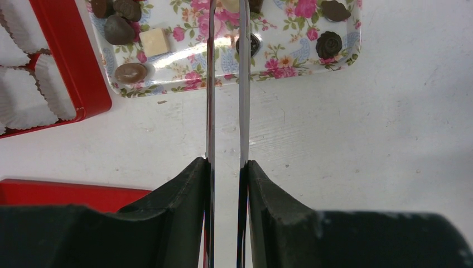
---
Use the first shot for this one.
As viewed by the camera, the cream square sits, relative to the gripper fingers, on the left.
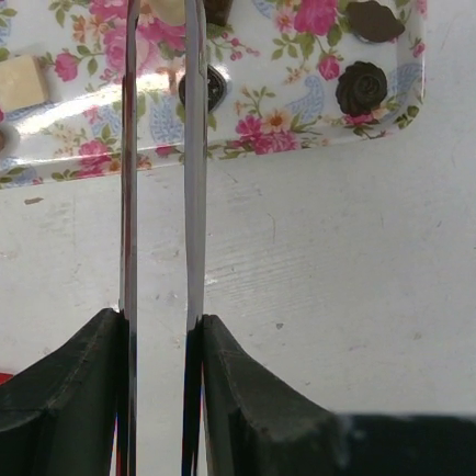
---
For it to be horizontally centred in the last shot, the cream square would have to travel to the right.
